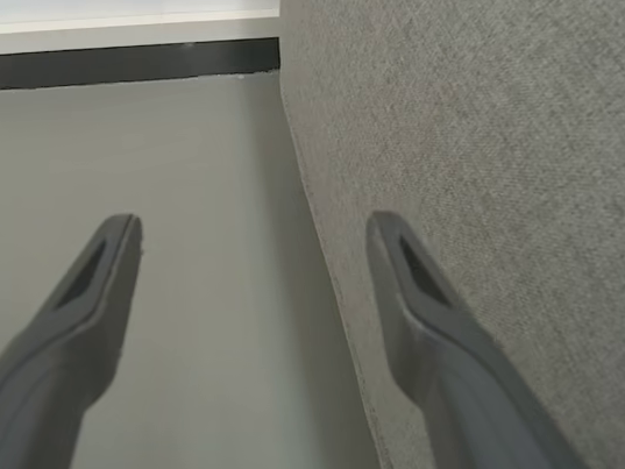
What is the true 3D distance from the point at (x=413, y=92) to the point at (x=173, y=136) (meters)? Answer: 0.367
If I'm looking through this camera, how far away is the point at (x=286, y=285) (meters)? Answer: 0.429
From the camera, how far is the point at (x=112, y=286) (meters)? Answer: 0.088
